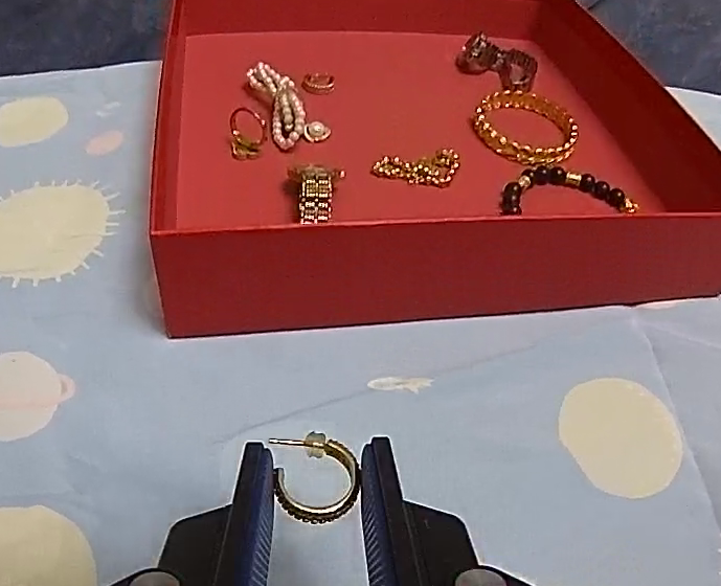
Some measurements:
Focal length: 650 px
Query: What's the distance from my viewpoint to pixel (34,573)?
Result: 15.6 cm
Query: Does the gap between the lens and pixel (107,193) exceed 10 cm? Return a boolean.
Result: True
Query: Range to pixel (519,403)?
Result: 21.9 cm
